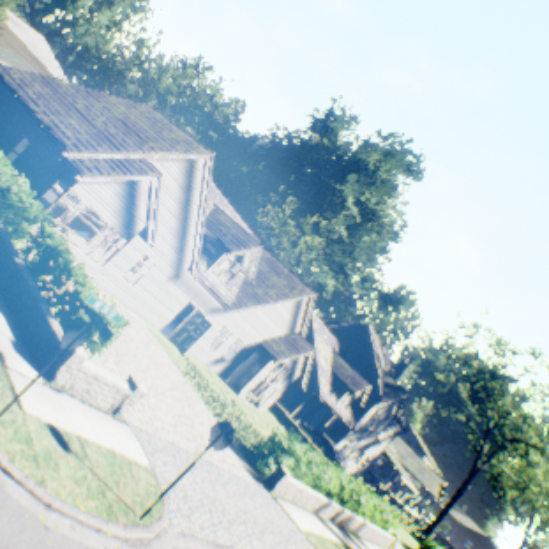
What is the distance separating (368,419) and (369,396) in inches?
108

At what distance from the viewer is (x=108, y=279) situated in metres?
25.3

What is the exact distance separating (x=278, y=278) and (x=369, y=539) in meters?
14.8

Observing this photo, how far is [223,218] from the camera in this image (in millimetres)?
31963

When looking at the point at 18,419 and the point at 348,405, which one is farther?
the point at 348,405

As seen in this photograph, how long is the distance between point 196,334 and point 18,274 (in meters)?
17.6

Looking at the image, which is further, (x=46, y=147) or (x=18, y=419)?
(x=46, y=147)

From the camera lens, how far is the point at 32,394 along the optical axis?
1068 centimetres

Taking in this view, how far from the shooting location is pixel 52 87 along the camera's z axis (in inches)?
977

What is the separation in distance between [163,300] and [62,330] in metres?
16.3

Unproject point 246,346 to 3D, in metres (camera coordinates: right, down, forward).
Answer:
(-2.03, 4.15, 36.25)

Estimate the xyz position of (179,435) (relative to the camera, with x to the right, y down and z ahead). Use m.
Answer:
(-3.04, 4.70, 18.04)

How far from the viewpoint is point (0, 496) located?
25.5 ft

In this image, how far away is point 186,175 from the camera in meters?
24.7

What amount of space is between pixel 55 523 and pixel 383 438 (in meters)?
58.7

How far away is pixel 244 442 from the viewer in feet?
86.3

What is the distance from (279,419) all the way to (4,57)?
42532mm

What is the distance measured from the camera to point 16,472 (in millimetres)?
8354

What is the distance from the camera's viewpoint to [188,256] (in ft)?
91.7

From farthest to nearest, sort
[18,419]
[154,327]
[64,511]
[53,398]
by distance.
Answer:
[154,327], [53,398], [18,419], [64,511]

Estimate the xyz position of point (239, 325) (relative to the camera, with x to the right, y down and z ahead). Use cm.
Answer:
(-233, 277, 3440)

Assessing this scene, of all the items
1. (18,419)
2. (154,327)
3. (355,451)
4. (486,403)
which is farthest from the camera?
(486,403)

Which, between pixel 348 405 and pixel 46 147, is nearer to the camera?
pixel 46 147
